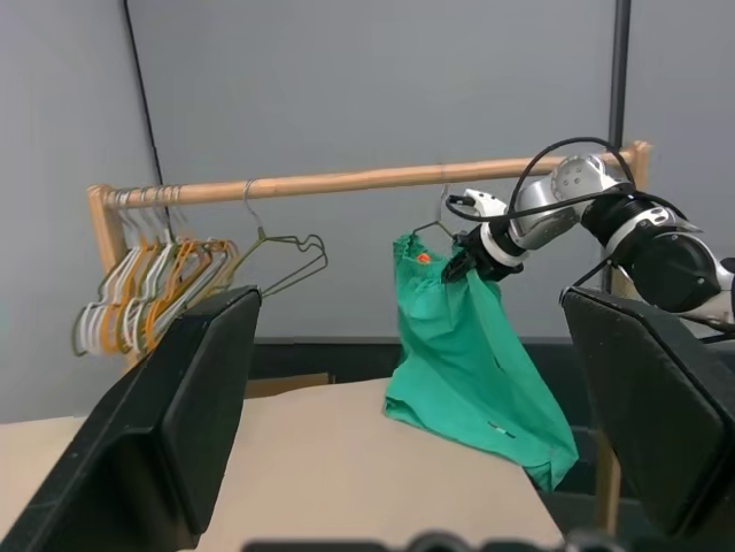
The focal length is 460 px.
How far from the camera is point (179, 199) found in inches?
26.39

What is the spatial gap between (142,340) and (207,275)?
14.8cm

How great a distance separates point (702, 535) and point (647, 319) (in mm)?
33

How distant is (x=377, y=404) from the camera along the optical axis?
0.653m

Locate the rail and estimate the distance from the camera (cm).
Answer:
(346, 179), 68.6 cm

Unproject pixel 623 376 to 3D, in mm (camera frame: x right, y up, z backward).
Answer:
(47, -18, -81)

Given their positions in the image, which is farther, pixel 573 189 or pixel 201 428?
pixel 573 189

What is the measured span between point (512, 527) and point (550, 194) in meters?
0.338

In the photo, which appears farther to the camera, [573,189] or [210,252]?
[210,252]

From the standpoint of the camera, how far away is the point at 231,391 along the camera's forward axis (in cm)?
8.4

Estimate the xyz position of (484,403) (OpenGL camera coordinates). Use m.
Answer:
(0.157, -0.164, -0.597)

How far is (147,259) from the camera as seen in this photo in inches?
26.31

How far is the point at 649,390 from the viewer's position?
0.074m

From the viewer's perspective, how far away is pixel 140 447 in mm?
60

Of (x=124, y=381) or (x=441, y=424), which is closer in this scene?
(x=124, y=381)

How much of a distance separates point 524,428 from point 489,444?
0.054 metres

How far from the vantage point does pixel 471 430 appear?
0.558 m

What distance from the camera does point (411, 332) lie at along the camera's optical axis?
644mm
